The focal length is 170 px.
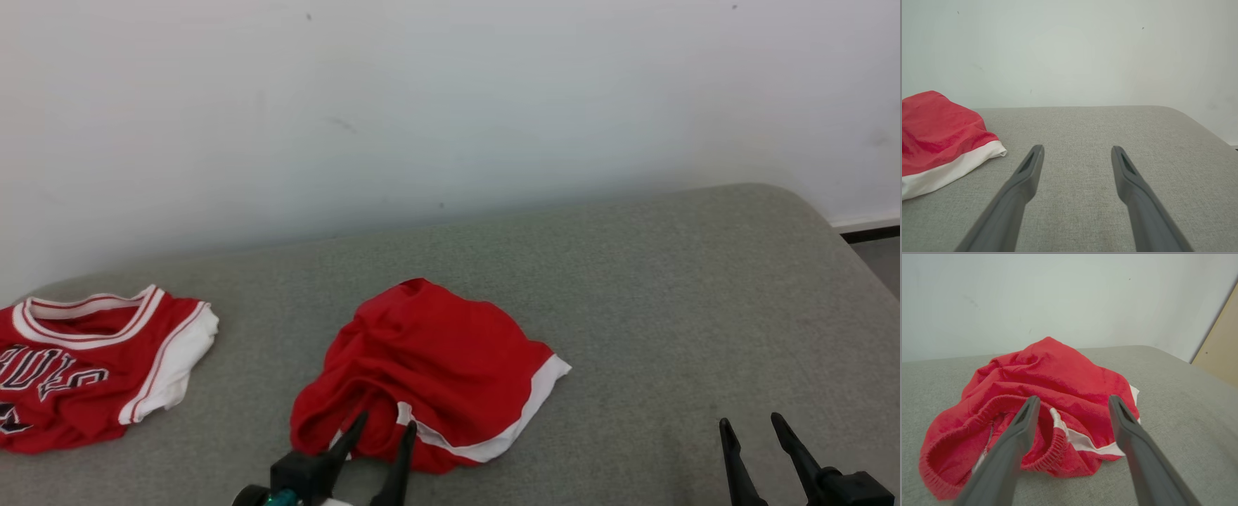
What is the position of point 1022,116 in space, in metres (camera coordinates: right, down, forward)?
(-0.105, -0.022, 0.390)

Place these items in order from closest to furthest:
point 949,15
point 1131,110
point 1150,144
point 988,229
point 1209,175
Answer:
point 988,229
point 1209,175
point 1150,144
point 1131,110
point 949,15

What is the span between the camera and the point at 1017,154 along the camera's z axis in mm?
261

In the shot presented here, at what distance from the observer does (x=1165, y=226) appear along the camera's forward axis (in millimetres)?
56

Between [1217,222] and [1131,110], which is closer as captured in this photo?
[1217,222]

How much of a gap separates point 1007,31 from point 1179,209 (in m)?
0.589

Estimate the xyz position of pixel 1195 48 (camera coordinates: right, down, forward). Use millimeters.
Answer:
(419, -261, 544)

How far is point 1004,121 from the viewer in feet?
1.181

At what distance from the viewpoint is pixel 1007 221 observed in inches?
2.59

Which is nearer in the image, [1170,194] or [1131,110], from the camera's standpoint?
[1170,194]

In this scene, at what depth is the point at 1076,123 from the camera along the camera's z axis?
0.350m

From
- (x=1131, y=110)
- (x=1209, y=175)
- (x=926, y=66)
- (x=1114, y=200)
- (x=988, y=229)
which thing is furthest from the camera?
(x=926, y=66)

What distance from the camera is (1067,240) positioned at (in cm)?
16.6

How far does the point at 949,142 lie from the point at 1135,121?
33.1 cm

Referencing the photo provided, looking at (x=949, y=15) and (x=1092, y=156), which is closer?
(x=1092, y=156)

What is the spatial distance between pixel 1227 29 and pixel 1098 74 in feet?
1.467

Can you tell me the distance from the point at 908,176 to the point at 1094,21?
0.544 meters

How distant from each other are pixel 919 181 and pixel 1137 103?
62.3 centimetres

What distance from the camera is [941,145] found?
9.37 inches

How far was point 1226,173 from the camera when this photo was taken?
9.24 inches

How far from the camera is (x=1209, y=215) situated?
18.1 cm

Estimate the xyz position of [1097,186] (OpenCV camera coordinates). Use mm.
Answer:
(35, 75, 215)

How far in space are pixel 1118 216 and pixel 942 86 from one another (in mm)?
672
